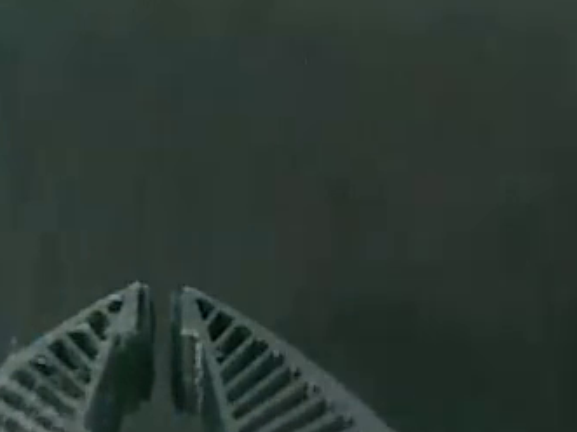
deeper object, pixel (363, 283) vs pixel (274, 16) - pixel (274, 16)
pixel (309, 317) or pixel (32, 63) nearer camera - pixel (309, 317)
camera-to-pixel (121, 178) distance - 22.2 cm
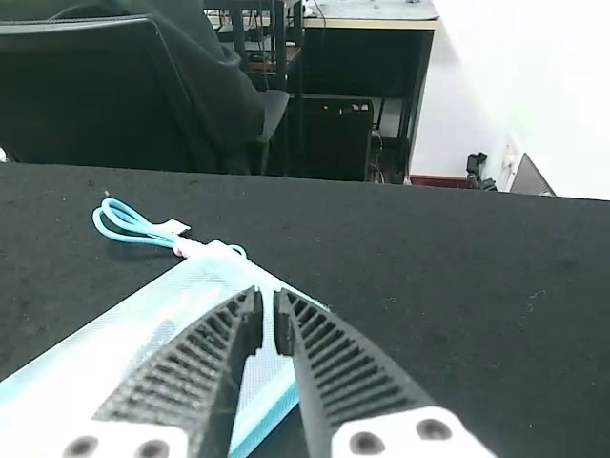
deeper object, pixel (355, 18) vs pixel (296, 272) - pixel (355, 18)
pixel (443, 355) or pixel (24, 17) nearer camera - pixel (443, 355)
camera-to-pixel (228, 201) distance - 39.8 cm
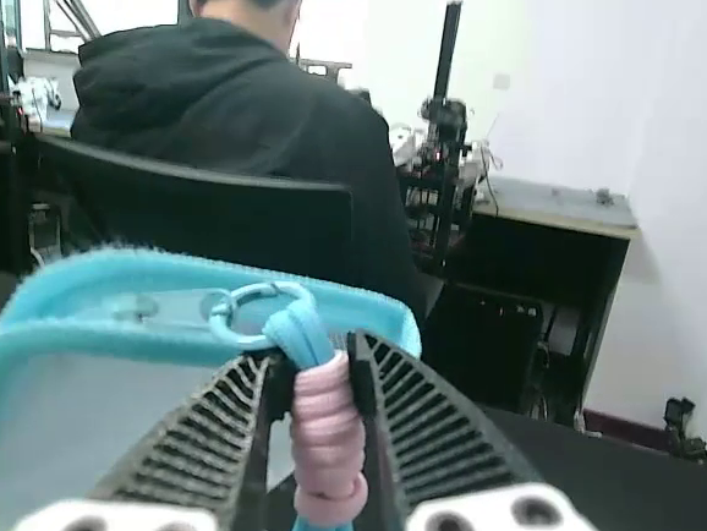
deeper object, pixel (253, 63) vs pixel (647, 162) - pixel (647, 162)
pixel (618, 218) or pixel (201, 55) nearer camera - pixel (201, 55)
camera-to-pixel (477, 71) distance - 163.6 cm
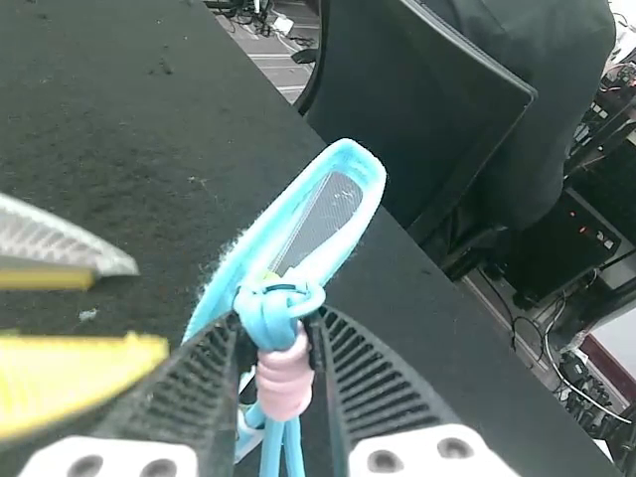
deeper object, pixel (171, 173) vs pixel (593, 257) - pixel (593, 257)
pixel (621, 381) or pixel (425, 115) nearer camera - pixel (425, 115)
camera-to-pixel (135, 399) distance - 8.9 cm
